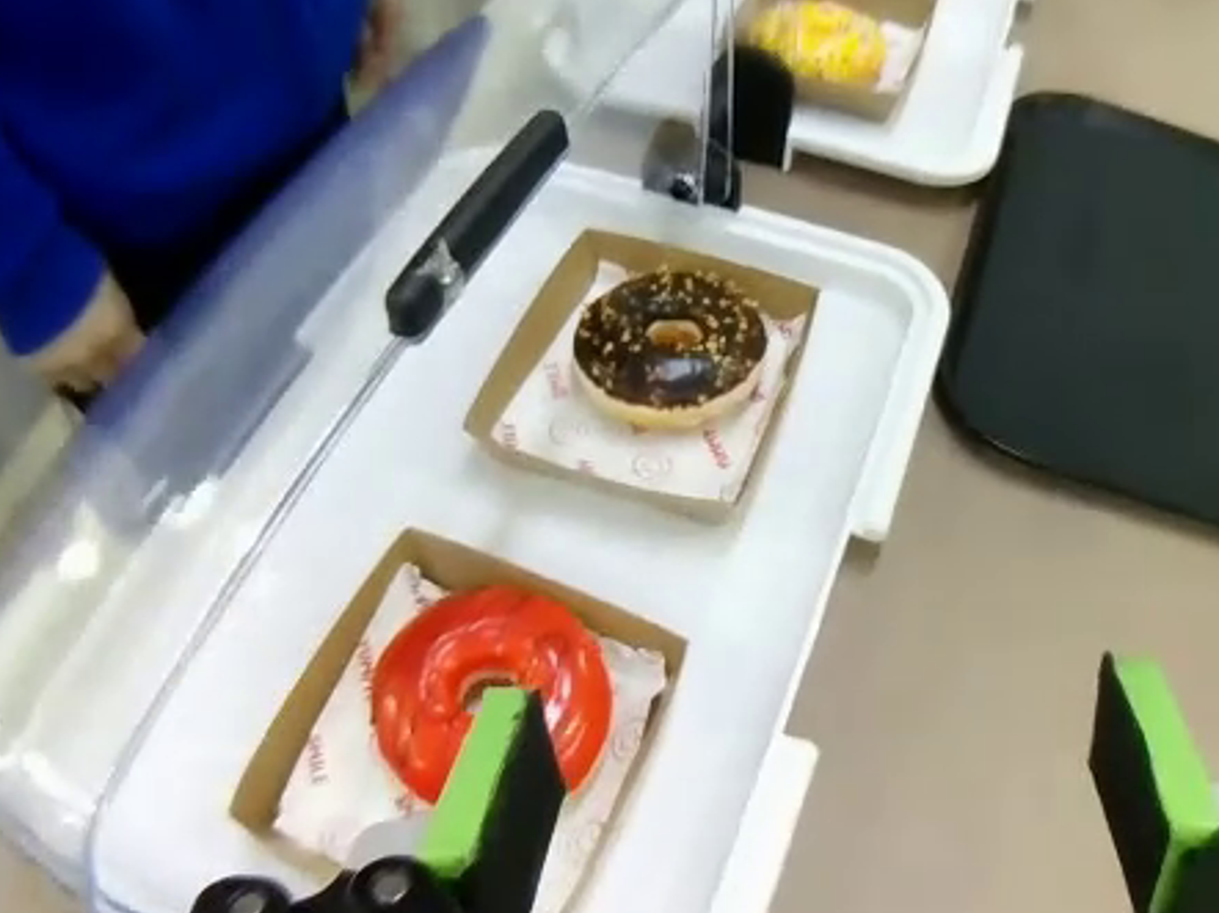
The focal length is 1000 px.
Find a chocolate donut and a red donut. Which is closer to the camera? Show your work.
Chocolate donut: pixel (671, 346), depth ≈ 47.7 cm
Red donut: pixel (492, 635), depth ≈ 36.3 cm
Depths: 36.3 < 47.7
Closer: red donut
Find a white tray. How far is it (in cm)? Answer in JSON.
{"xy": [743, 586], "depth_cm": 42.8}
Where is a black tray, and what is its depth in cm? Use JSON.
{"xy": [1154, 346], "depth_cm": 54.5}
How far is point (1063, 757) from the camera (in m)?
0.39
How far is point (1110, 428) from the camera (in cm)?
50.3
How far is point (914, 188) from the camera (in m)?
0.61
